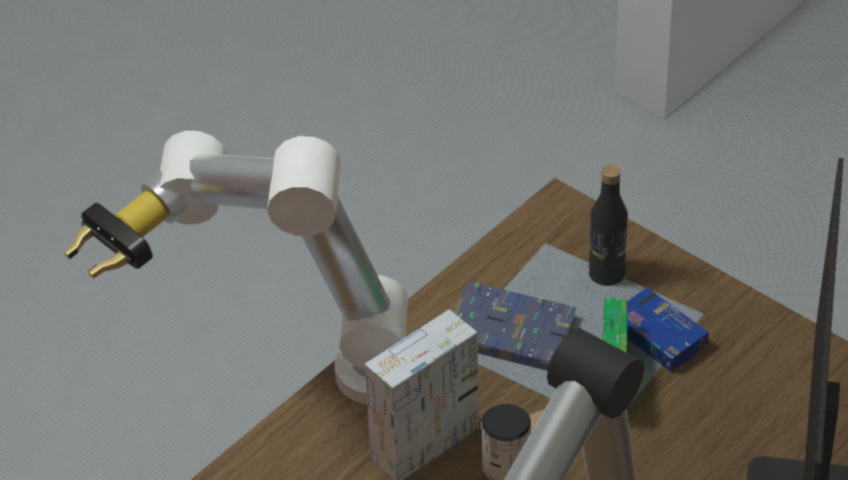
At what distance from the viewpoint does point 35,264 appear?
4843mm

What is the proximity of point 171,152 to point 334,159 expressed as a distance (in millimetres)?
328

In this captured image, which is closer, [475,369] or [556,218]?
[475,369]

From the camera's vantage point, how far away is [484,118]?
16.850 ft

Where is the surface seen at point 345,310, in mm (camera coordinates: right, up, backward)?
(-120, -108, -3555)

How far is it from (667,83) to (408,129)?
0.574 metres

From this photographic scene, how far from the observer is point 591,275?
3.841 m

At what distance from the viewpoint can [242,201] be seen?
11.475 feet

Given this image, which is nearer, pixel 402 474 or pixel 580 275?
pixel 402 474

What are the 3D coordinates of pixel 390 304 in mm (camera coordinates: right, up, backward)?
(-52, -99, -3589)

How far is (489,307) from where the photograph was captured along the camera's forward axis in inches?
148.64

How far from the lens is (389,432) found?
347.9 centimetres

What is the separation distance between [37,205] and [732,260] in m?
1.476

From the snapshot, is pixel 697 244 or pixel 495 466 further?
pixel 697 244

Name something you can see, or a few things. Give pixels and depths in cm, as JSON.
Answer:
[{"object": "can", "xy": [503, 438], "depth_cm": 346.3}, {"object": "bottle", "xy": [608, 231], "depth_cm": 374.9}]

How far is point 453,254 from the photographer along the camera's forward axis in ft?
15.856

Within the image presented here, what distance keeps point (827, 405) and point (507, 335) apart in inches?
25.16

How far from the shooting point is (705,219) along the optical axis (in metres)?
4.889
